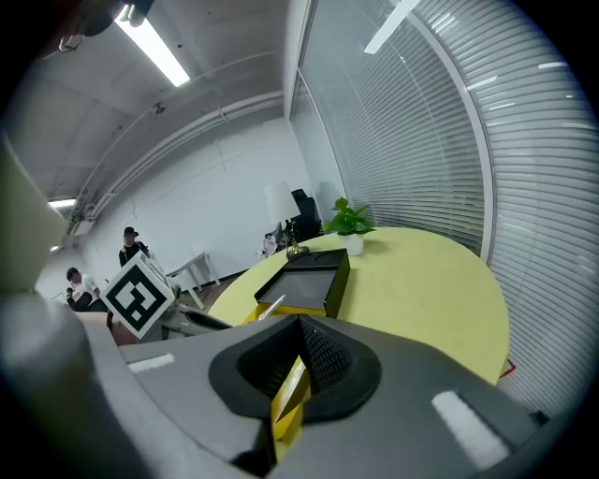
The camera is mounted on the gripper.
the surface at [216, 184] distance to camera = 2.26 metres.
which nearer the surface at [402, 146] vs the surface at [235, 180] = The surface at [402, 146].
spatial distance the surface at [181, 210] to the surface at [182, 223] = 0.26 metres.
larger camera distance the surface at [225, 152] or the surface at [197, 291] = The surface at [197, 291].
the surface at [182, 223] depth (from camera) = 2.32 metres.
